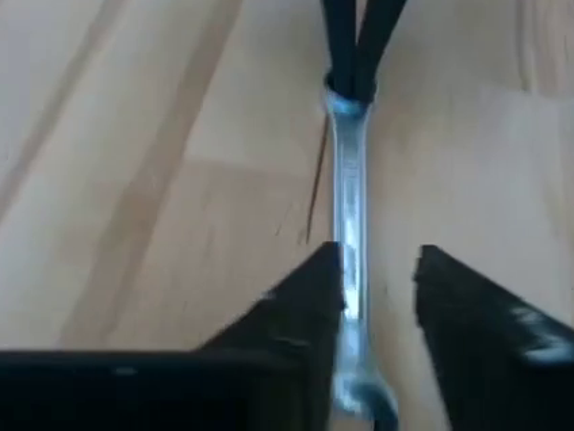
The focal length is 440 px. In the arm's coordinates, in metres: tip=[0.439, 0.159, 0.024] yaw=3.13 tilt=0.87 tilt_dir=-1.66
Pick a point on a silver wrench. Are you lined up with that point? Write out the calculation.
Silver wrench: at (364, 397)
Where the gripper would land if lowered vertically: (364, 292)
Gap right in the image ≈ -0.001 m
Gap up in the image ≈ -0.029 m
Image right, in the arm's axes = (cos(yaw), sin(yaw)) = (cos(3.13), sin(3.13)) = (-1.000, 0.012)
Image up, in the arm's axes = (-sin(yaw), cos(yaw)) = (-0.012, -1.000)
Move = gap right * image right + gap up * image up = -0.001 * (-1.000, 0.012) + (-0.029) * (-0.012, -1.000) = (0.001, 0.029) m
Goal = tip + move = (0.439, 0.159) + (0.001, 0.029) = (0.440, 0.188) m
Distance to move = sqrt(0.001^2 + 0.029^2) = 0.029 m
Lined up (within 0.02 m)? 0.029 >= 0.02, so no
